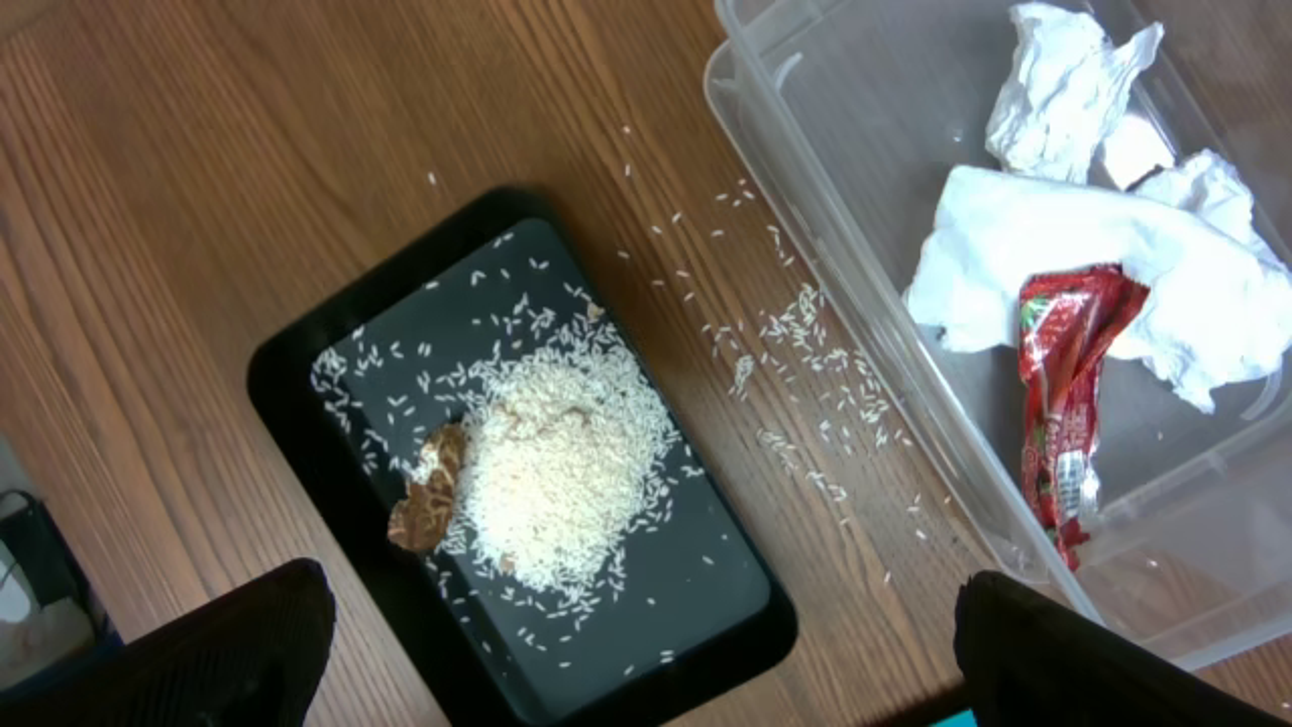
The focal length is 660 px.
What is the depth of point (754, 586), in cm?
35.7
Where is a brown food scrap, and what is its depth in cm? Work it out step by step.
Location: (424, 513)
Opposite edges: (405, 549), (462, 429)
Apparent size = √((462 - 405)² + (549 - 429)²) = 133 px
Actual size ≈ 7.0 cm
Depth = focal length × actual size / apparent size = 660 × 7.0 / 133 = 34.7 cm
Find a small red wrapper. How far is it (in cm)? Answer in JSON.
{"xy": [1079, 305], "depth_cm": 29.5}
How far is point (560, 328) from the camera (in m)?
0.354
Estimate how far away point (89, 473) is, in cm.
39.3
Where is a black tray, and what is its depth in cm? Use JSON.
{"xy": [701, 606], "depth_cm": 36.0}
